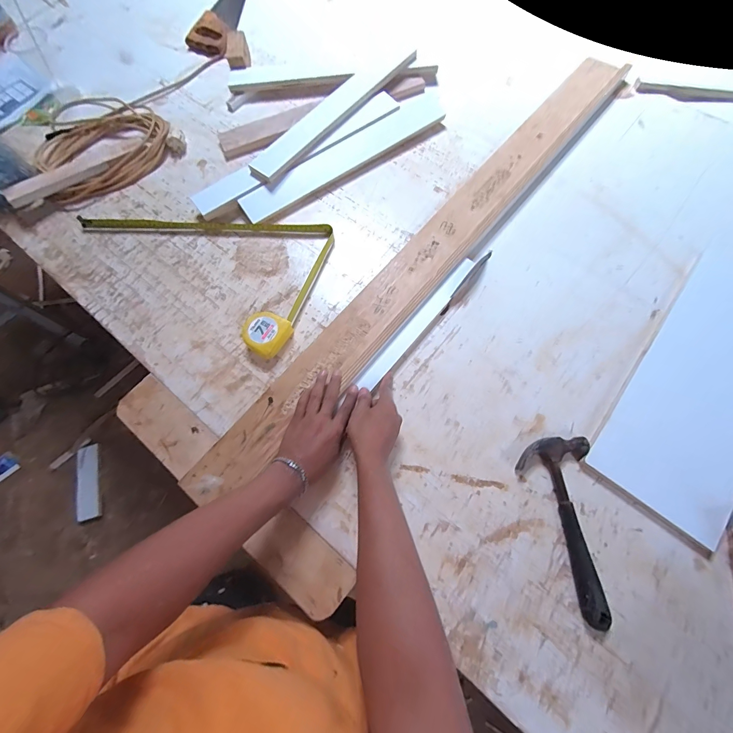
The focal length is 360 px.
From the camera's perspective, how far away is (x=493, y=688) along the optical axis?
46.6cm

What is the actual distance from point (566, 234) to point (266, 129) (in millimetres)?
678

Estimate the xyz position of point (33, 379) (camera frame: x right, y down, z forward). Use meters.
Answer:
(-1.331, 0.051, 1.424)

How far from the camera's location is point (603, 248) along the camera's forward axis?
2.240 ft

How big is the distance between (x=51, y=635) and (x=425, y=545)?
42.3cm

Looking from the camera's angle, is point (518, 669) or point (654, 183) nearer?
point (518, 669)

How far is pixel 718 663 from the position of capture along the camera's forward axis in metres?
0.47

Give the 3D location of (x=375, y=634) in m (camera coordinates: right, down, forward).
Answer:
(0.008, 0.255, 0.339)

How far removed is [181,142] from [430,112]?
566 mm

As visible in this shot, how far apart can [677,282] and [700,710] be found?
2.102 ft

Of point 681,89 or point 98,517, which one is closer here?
point 681,89

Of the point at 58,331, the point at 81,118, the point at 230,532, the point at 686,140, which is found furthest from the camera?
the point at 58,331

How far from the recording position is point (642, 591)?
1.626ft

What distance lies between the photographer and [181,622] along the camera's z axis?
0.50 meters

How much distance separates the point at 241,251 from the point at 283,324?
0.21 metres

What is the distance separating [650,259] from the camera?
26.58 inches

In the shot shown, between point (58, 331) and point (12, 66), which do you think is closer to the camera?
point (12, 66)

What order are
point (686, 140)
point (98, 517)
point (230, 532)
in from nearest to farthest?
point (230, 532) < point (686, 140) < point (98, 517)

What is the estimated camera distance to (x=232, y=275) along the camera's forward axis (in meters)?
0.70

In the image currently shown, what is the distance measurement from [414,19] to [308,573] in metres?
1.35

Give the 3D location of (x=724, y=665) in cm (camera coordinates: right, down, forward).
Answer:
(47.1, 39.3, 46.9)

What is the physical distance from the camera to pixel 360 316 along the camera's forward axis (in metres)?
0.64

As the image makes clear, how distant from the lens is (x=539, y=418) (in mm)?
585
